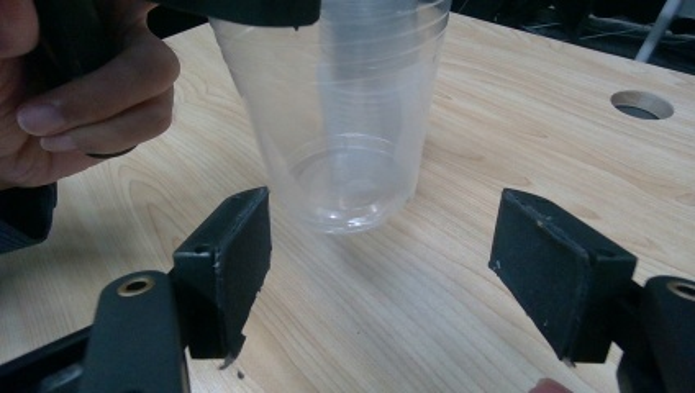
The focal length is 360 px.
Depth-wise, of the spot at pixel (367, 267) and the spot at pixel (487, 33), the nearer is the spot at pixel (367, 267).
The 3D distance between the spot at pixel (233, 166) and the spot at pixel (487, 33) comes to 37.0 cm.
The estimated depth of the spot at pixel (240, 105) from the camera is 38.3 cm.
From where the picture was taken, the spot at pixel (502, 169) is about 28.9 cm away.
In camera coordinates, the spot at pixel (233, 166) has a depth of 31.4 cm.
